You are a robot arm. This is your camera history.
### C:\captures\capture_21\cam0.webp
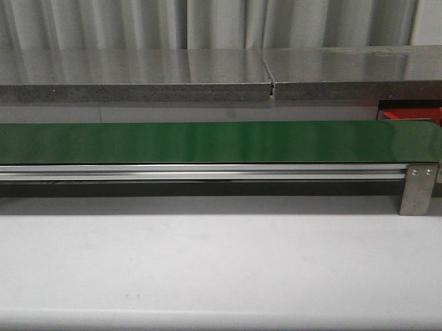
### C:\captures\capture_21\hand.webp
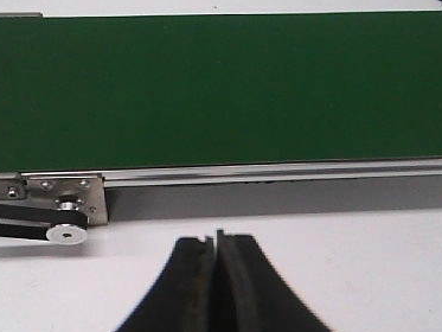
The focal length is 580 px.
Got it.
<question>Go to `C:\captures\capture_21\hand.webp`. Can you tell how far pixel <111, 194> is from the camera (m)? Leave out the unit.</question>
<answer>0.453</answer>
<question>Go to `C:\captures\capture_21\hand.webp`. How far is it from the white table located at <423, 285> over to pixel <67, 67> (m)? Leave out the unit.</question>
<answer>0.309</answer>
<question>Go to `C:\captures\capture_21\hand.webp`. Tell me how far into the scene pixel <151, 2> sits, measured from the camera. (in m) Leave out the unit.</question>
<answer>0.580</answer>
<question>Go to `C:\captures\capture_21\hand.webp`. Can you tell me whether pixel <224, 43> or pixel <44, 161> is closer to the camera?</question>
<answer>pixel <44, 161></answer>
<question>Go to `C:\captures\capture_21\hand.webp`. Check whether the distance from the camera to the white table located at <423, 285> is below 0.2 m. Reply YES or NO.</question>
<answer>NO.</answer>
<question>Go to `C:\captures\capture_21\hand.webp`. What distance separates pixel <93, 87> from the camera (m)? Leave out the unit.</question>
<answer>0.426</answer>
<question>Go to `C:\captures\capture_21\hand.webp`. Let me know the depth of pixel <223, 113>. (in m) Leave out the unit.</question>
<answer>0.419</answer>
